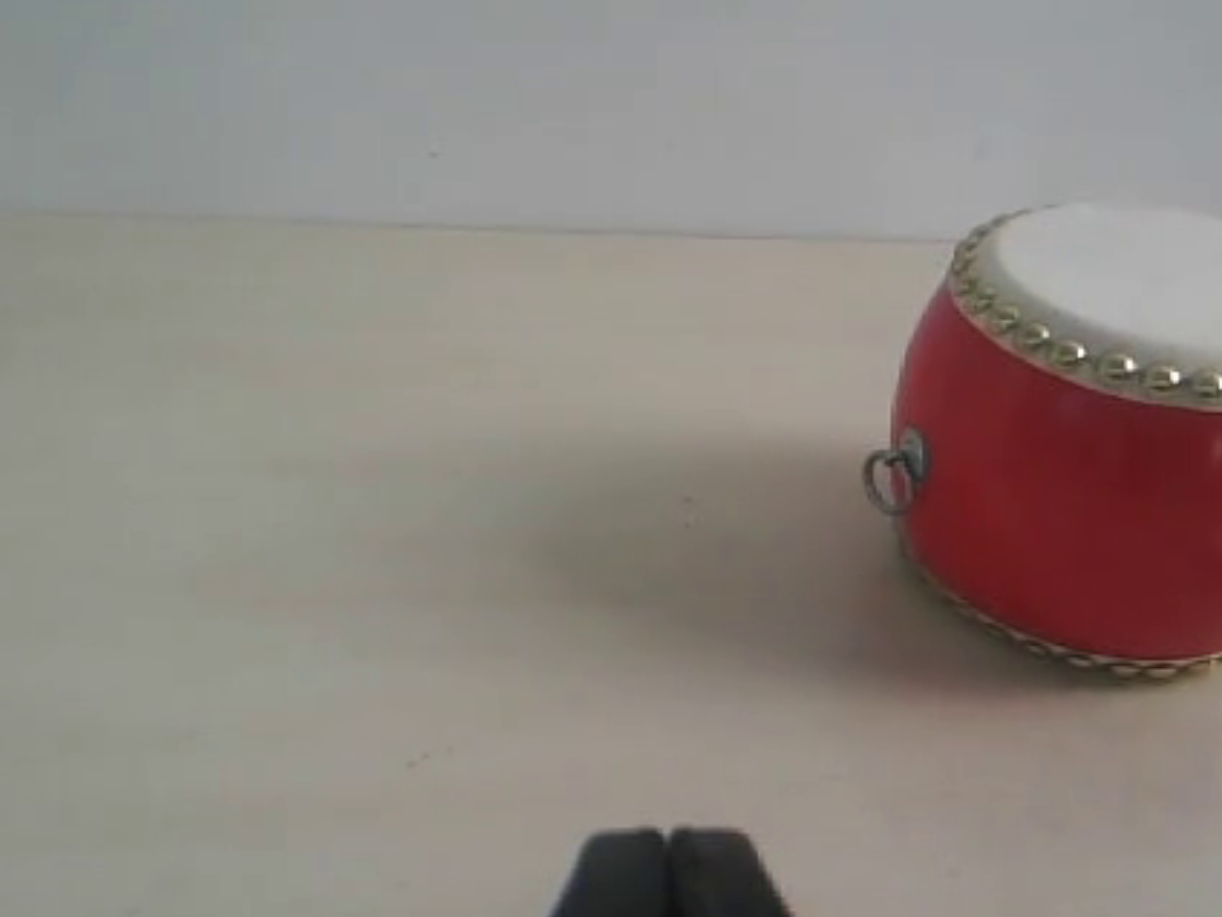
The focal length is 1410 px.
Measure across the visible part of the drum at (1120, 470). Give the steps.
Real size: about 14.3 cm
Edge pixels: (1052, 654), (1215, 216)
Size in pixels = sqrt((1215 - 1052)^2 + (654 - 216)^2) = 467 px
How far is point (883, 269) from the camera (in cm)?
65.4
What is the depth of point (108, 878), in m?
0.34
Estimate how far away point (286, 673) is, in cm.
39.9
